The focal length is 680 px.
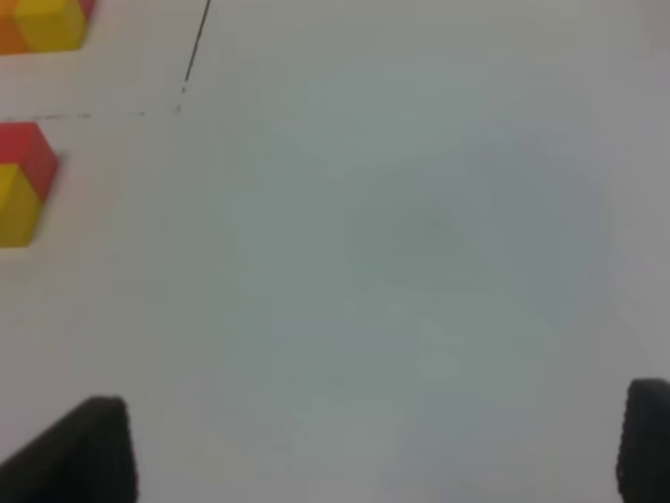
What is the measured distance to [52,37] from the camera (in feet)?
1.793

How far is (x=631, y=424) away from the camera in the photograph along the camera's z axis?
0.374ft

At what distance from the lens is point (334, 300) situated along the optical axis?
40.3 centimetres

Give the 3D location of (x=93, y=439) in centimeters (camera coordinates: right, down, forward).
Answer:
(-3.6, 2.8, 10.4)

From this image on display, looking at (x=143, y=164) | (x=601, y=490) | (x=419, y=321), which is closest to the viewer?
(x=601, y=490)

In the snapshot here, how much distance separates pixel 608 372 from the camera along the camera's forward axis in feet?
1.182

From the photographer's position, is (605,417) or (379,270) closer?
(605,417)

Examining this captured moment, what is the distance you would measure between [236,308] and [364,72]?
0.726ft

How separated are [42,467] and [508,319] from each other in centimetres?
32.2

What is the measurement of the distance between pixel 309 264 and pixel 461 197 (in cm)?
10.9

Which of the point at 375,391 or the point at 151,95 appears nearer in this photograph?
the point at 375,391

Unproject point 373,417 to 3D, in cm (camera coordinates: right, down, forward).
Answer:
(2.0, 8.7, 35.6)

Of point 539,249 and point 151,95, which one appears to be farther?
point 151,95

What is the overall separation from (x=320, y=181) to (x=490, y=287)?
0.137 meters

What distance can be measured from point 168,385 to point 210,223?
11.5cm

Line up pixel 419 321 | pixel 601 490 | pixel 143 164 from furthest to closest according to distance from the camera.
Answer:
pixel 143 164, pixel 419 321, pixel 601 490

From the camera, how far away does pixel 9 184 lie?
0.429 m

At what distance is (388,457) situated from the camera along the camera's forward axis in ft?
1.127

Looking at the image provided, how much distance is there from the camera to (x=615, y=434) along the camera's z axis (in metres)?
0.340

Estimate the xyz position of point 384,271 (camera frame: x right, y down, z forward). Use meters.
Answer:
(0.030, 0.012, 0.412)

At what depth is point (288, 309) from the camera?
1.319 feet

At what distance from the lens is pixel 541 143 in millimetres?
462

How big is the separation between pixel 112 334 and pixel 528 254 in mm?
251
